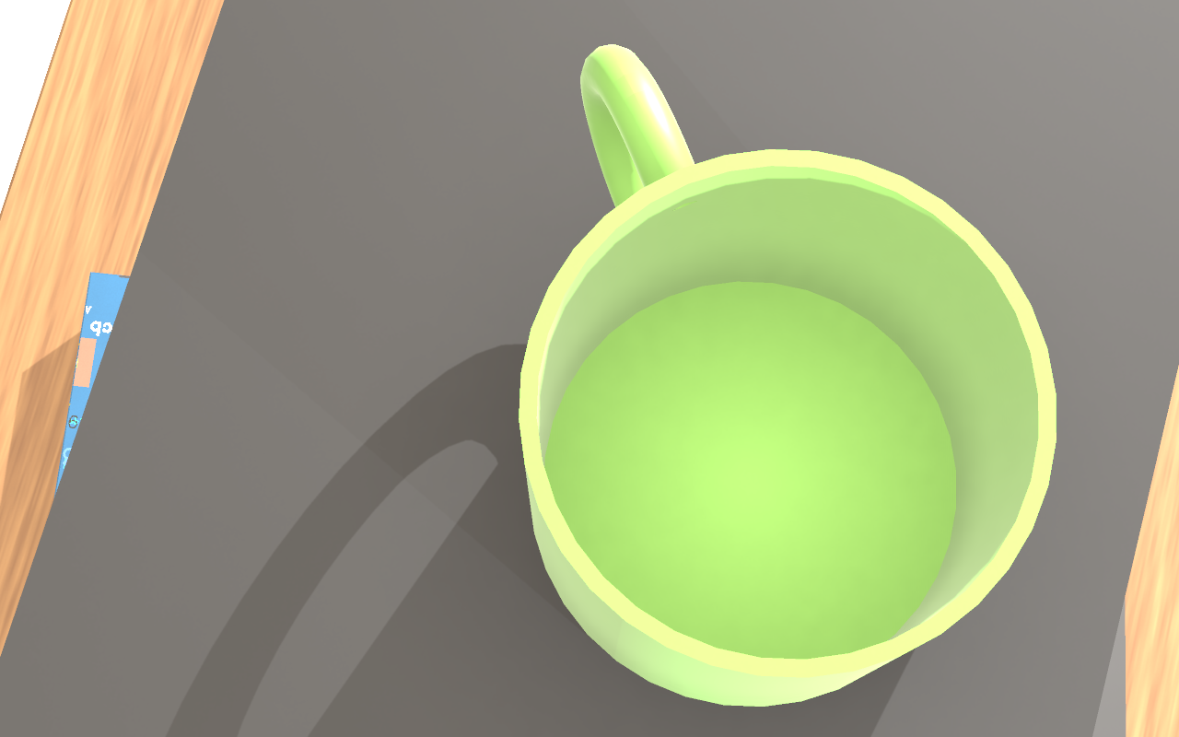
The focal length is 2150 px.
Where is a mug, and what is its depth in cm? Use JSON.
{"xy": [775, 411], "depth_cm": 44.2}
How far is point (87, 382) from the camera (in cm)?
105.5
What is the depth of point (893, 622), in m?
0.43
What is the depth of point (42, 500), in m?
1.11
